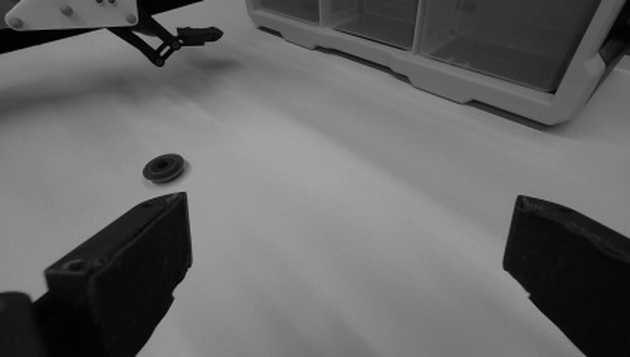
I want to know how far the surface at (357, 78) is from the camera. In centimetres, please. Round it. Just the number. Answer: 32
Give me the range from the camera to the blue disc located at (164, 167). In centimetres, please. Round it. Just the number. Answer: 24
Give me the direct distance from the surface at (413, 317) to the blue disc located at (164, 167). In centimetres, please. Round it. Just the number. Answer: 19
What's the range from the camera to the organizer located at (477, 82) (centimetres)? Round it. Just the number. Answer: 26
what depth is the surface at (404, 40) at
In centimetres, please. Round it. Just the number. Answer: 30
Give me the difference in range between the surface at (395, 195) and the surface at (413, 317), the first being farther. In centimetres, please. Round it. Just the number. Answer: 6
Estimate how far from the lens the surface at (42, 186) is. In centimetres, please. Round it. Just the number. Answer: 24
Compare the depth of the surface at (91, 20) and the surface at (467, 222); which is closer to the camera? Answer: surface at (467, 222)
